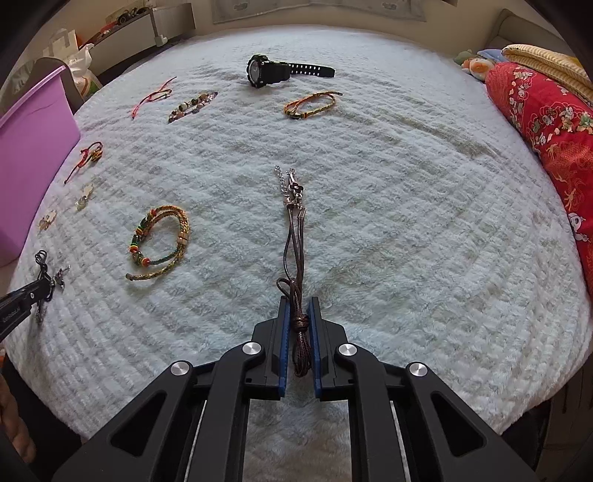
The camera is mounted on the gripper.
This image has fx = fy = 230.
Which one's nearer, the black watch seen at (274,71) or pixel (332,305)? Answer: Pixel (332,305).
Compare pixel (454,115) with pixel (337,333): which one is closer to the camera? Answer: Pixel (337,333).
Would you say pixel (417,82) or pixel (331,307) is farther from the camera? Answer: Pixel (417,82).
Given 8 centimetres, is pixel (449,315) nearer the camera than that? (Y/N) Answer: N.
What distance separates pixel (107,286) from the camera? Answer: 12.6 centimetres.
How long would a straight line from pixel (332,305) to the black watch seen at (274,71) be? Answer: 30.4 centimetres.
